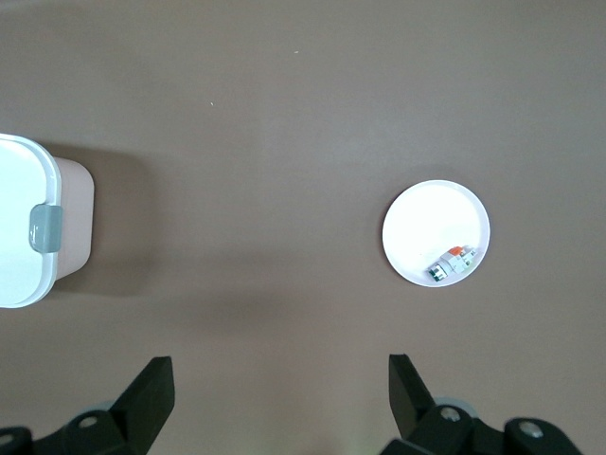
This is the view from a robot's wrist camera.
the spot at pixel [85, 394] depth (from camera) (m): 0.680
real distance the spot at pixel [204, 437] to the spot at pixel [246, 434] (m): 0.079
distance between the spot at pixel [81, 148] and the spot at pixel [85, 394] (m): 0.454
